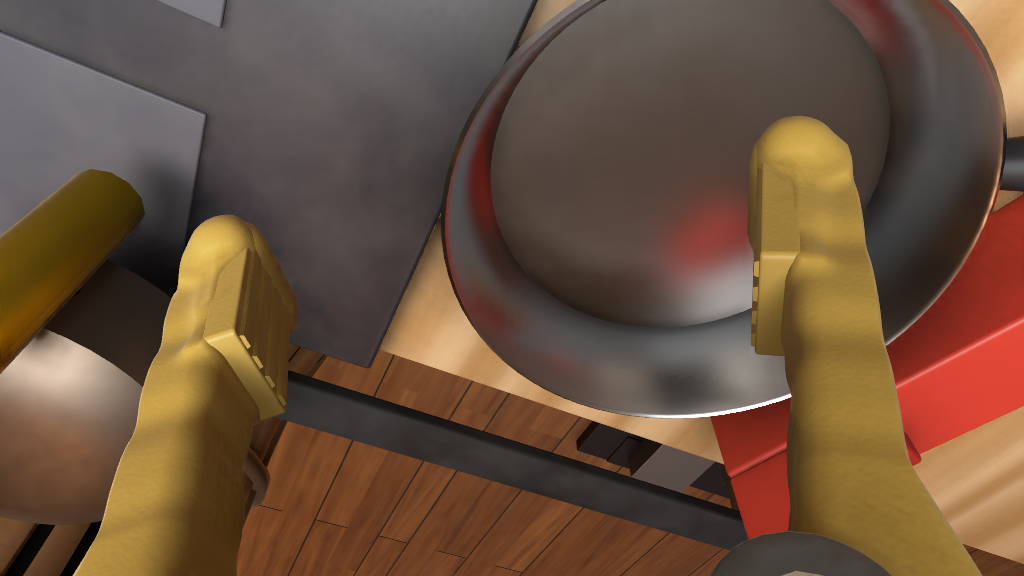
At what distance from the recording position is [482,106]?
173 mm

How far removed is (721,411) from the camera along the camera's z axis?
0.817 feet

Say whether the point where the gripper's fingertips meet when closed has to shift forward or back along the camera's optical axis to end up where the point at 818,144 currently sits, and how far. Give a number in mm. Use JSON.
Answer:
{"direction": "back", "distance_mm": 26}

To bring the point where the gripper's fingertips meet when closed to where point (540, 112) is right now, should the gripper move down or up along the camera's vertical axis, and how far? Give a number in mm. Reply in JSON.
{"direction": "up", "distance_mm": 47}

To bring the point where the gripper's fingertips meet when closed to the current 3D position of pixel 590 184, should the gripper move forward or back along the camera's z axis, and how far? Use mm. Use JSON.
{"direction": "forward", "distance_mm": 98}

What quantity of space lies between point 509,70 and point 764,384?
16.2 centimetres

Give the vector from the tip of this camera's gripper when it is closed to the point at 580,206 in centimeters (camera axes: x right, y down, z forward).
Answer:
(2.8, -1.8, 10.4)

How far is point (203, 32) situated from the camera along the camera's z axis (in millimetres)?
193

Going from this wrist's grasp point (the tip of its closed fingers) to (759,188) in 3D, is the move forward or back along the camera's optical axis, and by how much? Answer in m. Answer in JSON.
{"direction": "back", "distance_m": 0.025}

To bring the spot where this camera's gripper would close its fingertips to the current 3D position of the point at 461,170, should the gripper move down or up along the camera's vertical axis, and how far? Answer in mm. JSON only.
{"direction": "up", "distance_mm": 22}

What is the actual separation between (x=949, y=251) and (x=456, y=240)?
0.536 ft

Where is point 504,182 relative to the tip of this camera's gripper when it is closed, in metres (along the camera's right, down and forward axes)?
(-0.001, -0.026, 0.098)

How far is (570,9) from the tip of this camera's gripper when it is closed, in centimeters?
6.4

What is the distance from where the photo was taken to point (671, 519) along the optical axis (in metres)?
0.362

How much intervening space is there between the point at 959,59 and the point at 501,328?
0.531 feet

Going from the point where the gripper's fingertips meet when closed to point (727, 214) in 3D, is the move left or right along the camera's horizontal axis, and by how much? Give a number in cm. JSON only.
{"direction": "right", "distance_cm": 8.5}

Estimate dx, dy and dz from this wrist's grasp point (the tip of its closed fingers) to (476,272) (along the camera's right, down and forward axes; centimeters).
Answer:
(-1.1, 0.8, 9.0)

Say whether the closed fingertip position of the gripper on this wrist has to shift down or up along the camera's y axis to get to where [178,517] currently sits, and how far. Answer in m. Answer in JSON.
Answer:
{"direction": "down", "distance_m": 0.043}

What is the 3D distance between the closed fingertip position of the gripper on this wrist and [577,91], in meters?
0.096

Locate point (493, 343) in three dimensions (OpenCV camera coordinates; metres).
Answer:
(-0.007, 0.020, 0.229)
